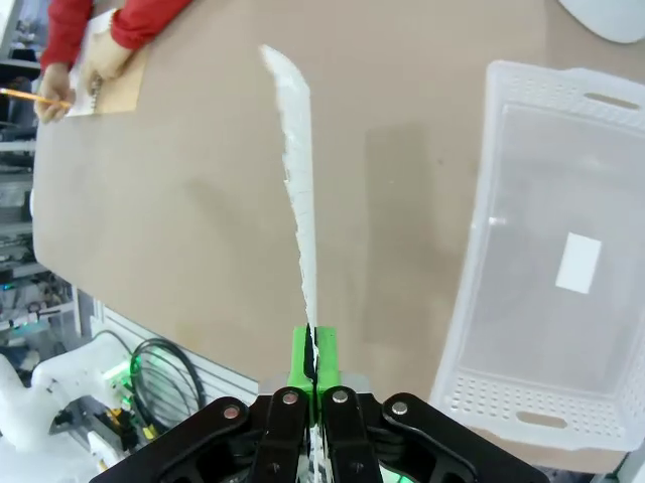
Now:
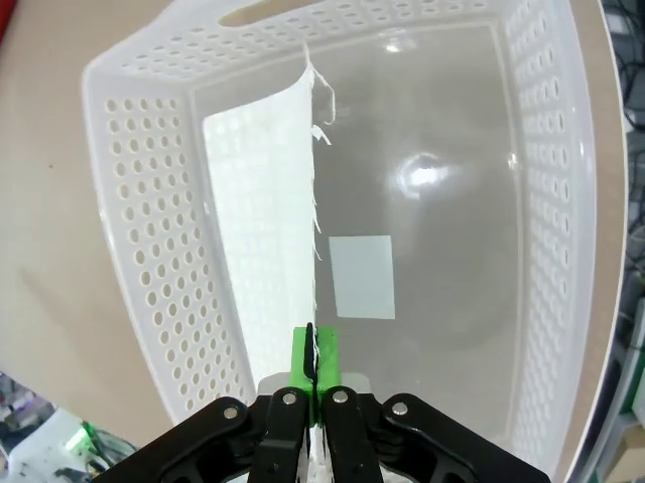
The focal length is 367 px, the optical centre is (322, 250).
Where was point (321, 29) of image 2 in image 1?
[607, 115]
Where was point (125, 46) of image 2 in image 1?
[533, 70]
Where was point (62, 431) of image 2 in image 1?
[105, 358]
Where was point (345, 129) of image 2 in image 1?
[595, 173]
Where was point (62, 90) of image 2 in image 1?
[350, 42]
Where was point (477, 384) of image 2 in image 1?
[613, 351]
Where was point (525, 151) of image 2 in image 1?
out of view
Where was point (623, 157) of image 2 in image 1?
out of view
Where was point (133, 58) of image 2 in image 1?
[527, 77]
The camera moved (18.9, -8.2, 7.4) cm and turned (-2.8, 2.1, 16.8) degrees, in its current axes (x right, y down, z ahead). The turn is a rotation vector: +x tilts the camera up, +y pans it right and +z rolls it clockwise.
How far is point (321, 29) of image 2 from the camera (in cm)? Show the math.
In image 1: (607, 115)
Lens distortion: too large to triangulate
Depth by eye ≈ 15.6 cm
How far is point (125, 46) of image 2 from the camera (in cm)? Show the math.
In image 1: (533, 70)
Lens distortion: too large to triangulate
Depth by eye ≈ 13.3 cm
